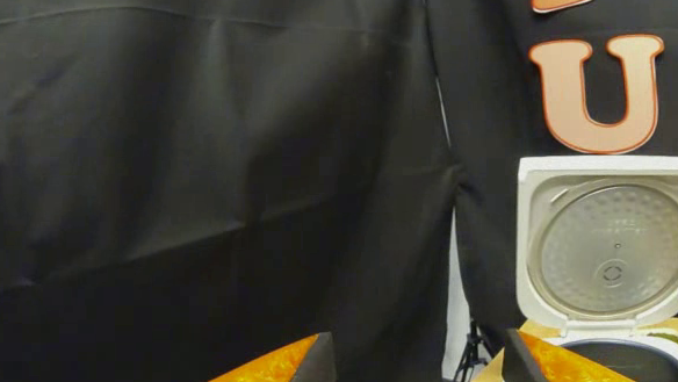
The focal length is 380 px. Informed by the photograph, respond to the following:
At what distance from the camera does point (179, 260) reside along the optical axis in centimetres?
55.8

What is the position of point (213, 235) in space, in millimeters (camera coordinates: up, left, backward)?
(-82, 214, -596)

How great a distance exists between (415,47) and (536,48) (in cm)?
35.9

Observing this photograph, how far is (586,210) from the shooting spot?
1.116 feet

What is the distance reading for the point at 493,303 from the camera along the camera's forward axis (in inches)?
42.16

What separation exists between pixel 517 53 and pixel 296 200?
74.6 centimetres

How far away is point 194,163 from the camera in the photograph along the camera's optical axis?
573 mm

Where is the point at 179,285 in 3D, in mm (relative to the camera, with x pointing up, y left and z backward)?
(-173, 271, -561)

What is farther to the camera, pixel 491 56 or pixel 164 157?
pixel 491 56

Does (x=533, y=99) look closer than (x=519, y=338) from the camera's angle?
No

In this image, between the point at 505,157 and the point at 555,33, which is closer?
the point at 555,33

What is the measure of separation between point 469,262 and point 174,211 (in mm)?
893

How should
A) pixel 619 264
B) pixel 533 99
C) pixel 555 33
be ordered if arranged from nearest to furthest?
pixel 619 264 → pixel 555 33 → pixel 533 99

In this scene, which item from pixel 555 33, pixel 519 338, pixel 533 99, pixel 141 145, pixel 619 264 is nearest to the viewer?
pixel 519 338

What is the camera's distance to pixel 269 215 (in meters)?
0.675

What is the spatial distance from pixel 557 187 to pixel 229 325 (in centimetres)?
59.4

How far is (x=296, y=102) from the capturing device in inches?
27.60

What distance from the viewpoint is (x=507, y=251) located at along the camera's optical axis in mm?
1009

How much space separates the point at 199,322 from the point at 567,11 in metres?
1.141

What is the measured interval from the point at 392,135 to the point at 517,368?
851 millimetres

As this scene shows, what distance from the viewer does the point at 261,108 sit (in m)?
0.649

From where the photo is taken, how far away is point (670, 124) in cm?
55.0

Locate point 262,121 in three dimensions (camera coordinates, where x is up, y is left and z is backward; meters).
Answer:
(0.140, 0.140, -0.651)
